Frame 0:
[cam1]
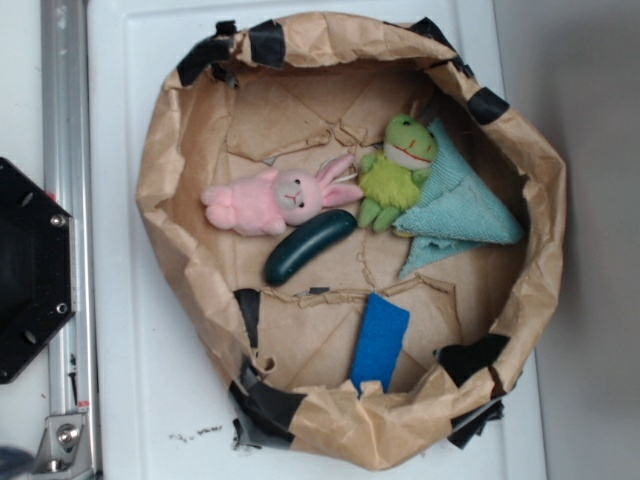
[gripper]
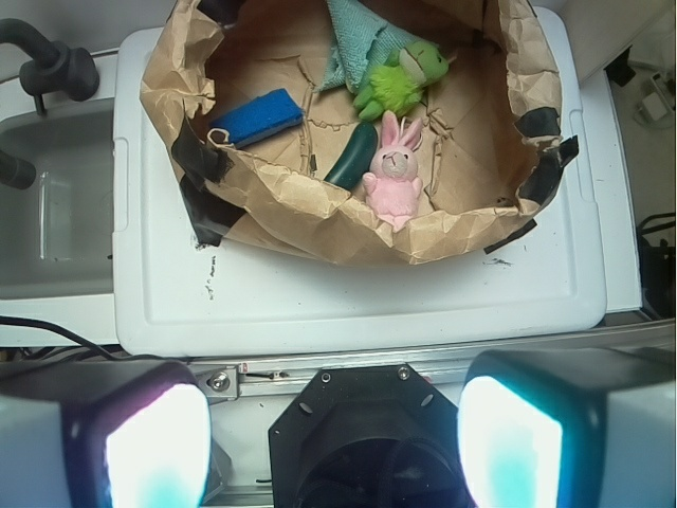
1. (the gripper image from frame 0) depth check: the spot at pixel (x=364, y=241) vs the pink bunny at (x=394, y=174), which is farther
The pink bunny at (x=394, y=174).
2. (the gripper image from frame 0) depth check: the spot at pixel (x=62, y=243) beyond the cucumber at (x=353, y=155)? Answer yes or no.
Yes.
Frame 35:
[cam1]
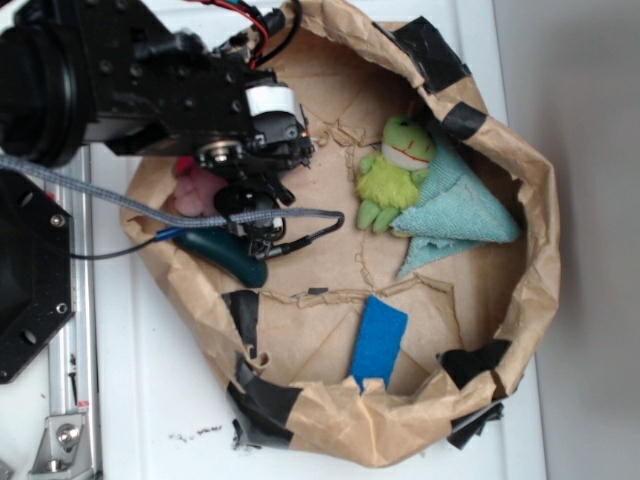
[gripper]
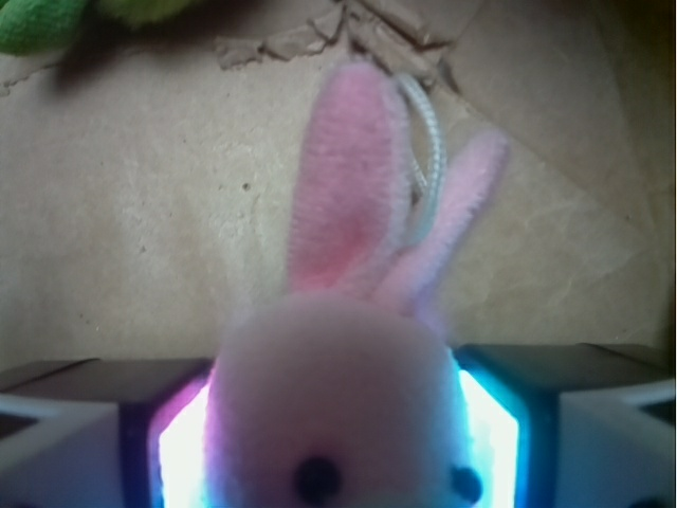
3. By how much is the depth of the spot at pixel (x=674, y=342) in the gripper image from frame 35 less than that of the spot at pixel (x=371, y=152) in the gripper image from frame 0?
21.1 cm.
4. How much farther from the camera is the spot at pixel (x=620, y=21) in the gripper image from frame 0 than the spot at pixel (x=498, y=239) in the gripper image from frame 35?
16.3 cm.
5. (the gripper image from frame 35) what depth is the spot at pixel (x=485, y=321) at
6.3 cm.
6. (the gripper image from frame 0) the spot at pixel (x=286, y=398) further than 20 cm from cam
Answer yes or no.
Yes.
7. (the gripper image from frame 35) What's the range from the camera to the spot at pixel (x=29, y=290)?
6.4 cm.
